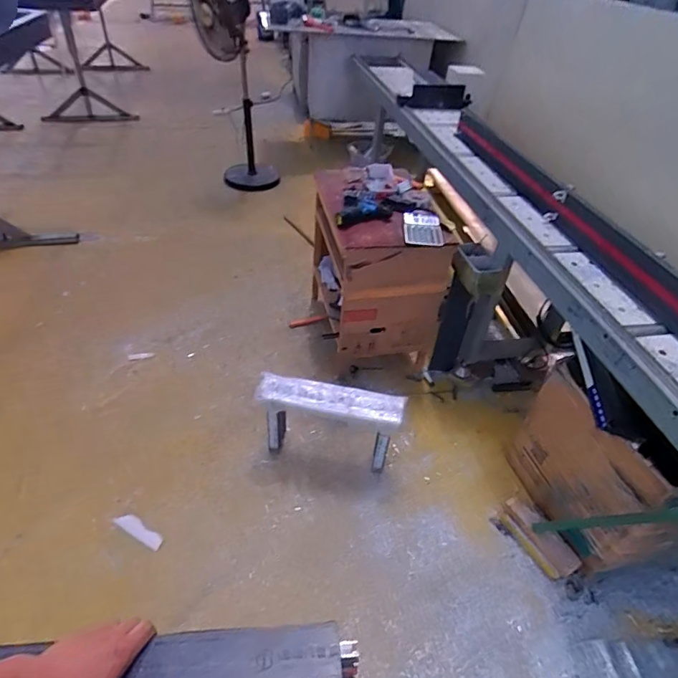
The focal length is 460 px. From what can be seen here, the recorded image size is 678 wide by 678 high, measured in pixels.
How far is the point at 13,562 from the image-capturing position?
1.38 m

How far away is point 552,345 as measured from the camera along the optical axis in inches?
78.45

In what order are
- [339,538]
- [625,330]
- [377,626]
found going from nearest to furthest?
1. [625,330]
2. [377,626]
3. [339,538]

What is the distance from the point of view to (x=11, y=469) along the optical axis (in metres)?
1.59

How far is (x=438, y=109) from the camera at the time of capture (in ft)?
8.03

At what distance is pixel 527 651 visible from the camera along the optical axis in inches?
51.33

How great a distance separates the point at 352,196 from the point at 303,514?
1150 millimetres

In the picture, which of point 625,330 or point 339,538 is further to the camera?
point 339,538

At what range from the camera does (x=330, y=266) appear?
230.1cm

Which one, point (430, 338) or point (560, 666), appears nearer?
point (560, 666)

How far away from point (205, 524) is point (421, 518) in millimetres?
733

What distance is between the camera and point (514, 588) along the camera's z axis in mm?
1429

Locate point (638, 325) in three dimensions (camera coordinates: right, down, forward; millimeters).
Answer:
(778, -36, 1194)

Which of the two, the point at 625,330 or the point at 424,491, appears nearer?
the point at 625,330

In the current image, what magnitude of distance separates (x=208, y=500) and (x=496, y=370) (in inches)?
54.00

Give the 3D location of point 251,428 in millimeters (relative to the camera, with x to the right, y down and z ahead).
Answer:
(-344, 355, 1814)

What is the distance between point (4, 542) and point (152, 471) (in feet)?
1.49

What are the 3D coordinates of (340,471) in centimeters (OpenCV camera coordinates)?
(0.7, 49.5, 171.0)

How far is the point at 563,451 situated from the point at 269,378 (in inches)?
39.36

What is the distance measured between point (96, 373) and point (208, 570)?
964 mm

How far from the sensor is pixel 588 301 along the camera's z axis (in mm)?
1262

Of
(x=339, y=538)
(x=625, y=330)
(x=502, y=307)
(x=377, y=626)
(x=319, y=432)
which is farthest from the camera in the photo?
(x=502, y=307)

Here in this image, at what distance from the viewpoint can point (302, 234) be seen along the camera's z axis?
2875 millimetres
